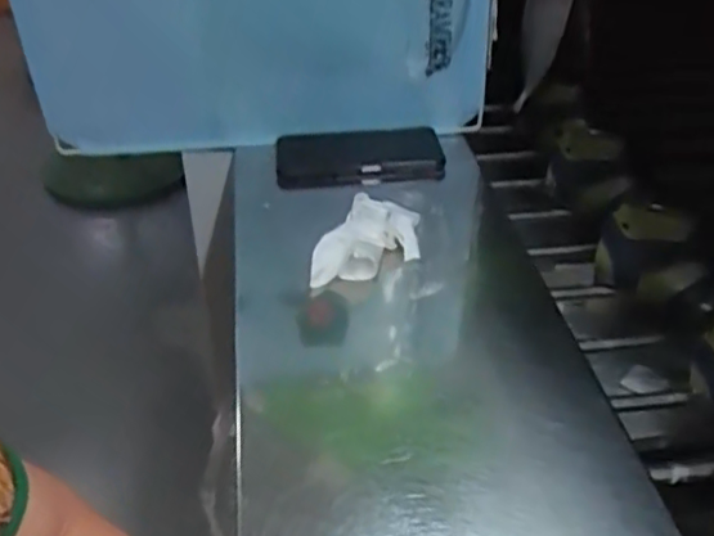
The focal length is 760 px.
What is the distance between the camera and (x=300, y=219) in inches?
29.23

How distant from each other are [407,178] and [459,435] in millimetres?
422

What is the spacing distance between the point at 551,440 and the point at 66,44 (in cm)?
59.1

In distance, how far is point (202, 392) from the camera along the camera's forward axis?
5.941ft

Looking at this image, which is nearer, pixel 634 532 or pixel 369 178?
pixel 634 532

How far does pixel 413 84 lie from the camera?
85.5cm

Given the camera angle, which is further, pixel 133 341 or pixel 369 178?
pixel 133 341

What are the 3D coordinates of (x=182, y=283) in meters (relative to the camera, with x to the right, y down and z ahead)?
(-0.443, 0.039, 1.931)

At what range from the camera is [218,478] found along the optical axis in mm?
981

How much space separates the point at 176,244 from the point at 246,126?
128.6 cm

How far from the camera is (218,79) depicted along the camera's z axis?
0.791 meters

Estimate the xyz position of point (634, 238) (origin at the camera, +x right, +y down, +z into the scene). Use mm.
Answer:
(246, -26, 678)

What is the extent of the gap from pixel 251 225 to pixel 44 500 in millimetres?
427

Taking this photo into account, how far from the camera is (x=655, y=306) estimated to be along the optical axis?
0.682 meters

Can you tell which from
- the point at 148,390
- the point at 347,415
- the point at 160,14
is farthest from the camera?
the point at 148,390

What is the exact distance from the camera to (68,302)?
2162 mm

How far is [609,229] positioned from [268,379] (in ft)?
1.836

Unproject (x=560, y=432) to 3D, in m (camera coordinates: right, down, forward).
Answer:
(0.133, 0.108, 0.498)

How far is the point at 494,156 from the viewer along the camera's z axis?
3.185ft

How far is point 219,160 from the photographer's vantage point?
82.3 cm

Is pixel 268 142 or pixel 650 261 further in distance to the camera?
pixel 268 142

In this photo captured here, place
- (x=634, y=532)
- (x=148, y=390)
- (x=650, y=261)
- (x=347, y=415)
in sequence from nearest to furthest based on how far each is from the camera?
1. (x=634, y=532)
2. (x=650, y=261)
3. (x=347, y=415)
4. (x=148, y=390)

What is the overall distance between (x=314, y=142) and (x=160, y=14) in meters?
0.196
